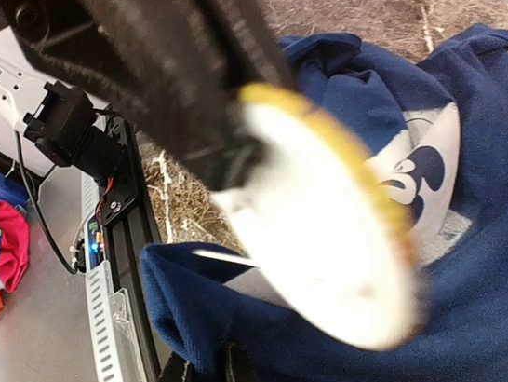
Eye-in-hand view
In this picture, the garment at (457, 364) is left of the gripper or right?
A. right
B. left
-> A
